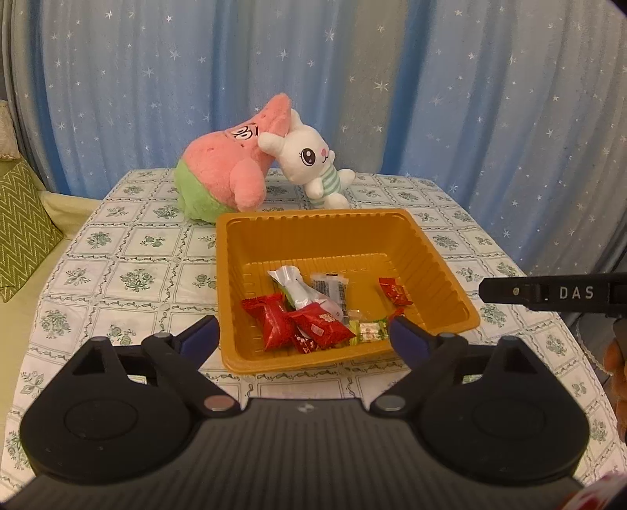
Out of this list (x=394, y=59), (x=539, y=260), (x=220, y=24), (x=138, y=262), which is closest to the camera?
(x=138, y=262)

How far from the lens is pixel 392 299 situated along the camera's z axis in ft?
1.17

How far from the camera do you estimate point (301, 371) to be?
280 mm

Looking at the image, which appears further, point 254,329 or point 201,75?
point 201,75

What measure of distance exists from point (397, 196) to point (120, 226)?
0.56m

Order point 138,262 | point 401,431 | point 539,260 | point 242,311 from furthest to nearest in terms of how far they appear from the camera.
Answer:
point 539,260 → point 138,262 → point 242,311 → point 401,431

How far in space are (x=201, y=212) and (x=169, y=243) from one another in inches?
2.68

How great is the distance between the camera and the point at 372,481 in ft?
0.12

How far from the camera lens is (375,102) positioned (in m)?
0.60

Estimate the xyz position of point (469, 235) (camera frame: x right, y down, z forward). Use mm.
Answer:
(329, -26, 522)

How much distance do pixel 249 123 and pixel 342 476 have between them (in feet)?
1.62

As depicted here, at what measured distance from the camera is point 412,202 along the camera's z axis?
608mm

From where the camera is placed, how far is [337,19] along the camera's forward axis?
549 millimetres

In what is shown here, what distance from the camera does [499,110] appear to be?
62.8 cm

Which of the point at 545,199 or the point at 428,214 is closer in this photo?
the point at 428,214

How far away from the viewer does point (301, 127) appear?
1.549 feet

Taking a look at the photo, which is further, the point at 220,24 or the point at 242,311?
the point at 220,24

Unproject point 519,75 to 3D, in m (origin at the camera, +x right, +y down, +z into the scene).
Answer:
(0.596, -0.479, 0.538)

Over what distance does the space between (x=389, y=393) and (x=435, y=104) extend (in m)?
0.78

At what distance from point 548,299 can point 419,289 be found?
0.795 ft

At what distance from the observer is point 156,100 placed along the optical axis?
0.68 meters

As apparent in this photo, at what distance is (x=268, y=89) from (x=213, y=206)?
1.400ft

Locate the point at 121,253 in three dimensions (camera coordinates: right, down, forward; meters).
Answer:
(-0.272, 0.008, 0.373)
